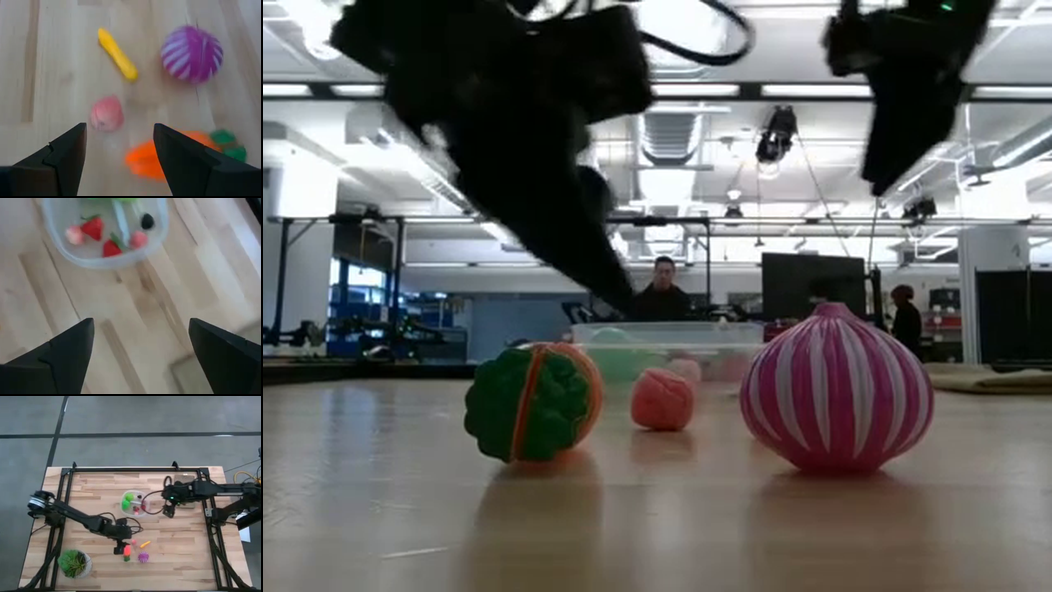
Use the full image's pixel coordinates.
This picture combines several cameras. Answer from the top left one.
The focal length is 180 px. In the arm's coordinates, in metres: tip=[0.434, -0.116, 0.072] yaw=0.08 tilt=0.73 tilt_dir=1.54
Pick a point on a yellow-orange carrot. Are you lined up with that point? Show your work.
Yellow-orange carrot: pixel (116, 54)
Where the gripper would land, going straight down: (110, 143)
Offset right in the image ~ 0.005 m
Offset up in the image ~ 0.085 m
Image right, in the arm's axes = (cos(yaw), sin(yaw)) = (cos(0.08), sin(0.08)) = (0.997, 0.080)
Image up, in the arm's axes = (-sin(yaw), cos(yaw)) = (-0.080, 0.997)
Move = offset right * image right + offset up * image up = 0.005 * (0.997, 0.080) + 0.085 * (-0.080, 0.997) = (-0.002, 0.085) m
Target = tip + move = (0.434, -0.116) + (-0.002, 0.085) = (0.432, -0.031) m
Distance to move = sqrt((-0.002)**2 + 0.085**2) = 0.085 m
Lined up (within 0.02 m)? 0.085 >= 0.02, so no
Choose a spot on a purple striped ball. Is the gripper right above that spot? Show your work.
Purple striped ball: pixel (192, 53)
Where the gripper would land, going straight down: (110, 143)
Offset right in the image ~ 0.066 m
Offset up in the image ~ 0.070 m
Image right, in the arm's axes = (cos(yaw), sin(yaw)) = (cos(0.08), sin(0.08)) = (0.997, 0.080)
Image up, in the arm's axes = (-sin(yaw), cos(yaw)) = (-0.080, 0.997)
Move = offset right * image right + offset up * image up = 0.066 * (0.997, 0.080) + 0.070 * (-0.080, 0.997) = (0.060, 0.075) m
Target = tip + move = (0.434, -0.116) + (0.060, 0.075) = (0.494, -0.041) m
Distance to move = sqrt(0.060**2 + 0.075**2) = 0.096 m
Lined up (within 0.02 m)? 0.096 >= 0.02, so no
